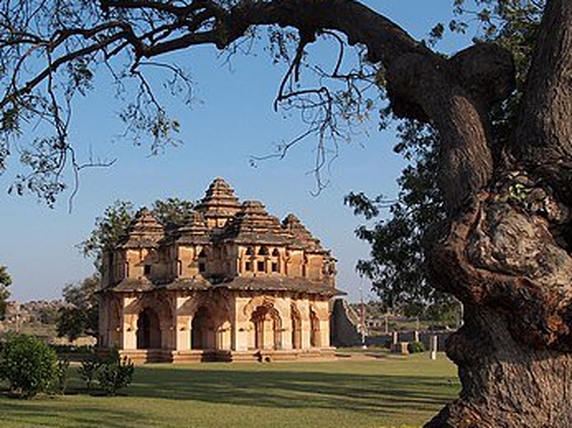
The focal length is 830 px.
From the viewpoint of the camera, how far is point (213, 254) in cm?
4199

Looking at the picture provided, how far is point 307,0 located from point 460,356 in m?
3.98

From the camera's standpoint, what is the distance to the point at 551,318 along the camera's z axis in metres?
6.44

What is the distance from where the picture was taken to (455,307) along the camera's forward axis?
20.9 meters

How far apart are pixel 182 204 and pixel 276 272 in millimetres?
16955

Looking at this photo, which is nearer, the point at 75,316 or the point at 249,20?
the point at 249,20

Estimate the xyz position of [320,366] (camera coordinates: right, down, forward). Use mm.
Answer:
(1429, 6368, 34883)

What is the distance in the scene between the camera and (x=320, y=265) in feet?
150

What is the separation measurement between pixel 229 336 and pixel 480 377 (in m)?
34.2

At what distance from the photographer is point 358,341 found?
2349 inches

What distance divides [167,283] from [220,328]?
3.40m

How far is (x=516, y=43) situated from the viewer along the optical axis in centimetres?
1464

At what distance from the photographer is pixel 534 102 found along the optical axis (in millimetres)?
7428

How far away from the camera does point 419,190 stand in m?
17.7

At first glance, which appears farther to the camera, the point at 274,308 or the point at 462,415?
the point at 274,308

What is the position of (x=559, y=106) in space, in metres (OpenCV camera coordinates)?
(2.29, -0.91, 7.30)

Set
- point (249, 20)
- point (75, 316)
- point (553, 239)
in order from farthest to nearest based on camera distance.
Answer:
point (75, 316), point (249, 20), point (553, 239)

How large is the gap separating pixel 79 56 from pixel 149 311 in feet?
118

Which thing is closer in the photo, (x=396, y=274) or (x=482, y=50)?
(x=482, y=50)

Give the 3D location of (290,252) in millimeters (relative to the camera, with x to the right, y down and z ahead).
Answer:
(234, 2007, 43188)

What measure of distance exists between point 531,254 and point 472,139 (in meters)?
1.33

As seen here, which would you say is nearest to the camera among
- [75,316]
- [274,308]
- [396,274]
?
[396,274]

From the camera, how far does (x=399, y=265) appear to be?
18.6 m
